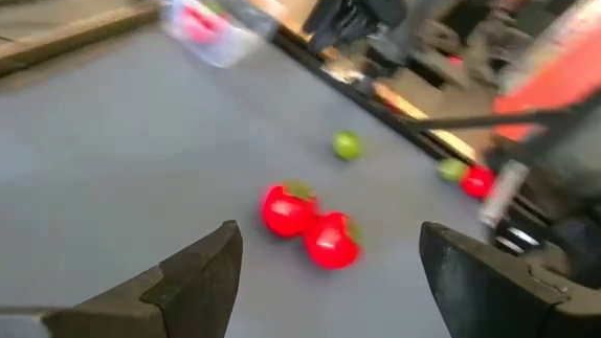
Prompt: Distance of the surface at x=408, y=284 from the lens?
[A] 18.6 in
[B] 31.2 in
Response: [A]

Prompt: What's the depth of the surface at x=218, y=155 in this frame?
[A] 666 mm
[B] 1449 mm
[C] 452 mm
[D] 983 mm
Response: [C]

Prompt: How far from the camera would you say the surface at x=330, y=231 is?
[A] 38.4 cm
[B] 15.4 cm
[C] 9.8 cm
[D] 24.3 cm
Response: [A]

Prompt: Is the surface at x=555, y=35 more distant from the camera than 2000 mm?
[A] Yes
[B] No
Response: [A]

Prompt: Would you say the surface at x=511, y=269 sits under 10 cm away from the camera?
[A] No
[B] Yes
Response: [B]

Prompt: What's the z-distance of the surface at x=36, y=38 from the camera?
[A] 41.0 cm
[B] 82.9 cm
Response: [A]

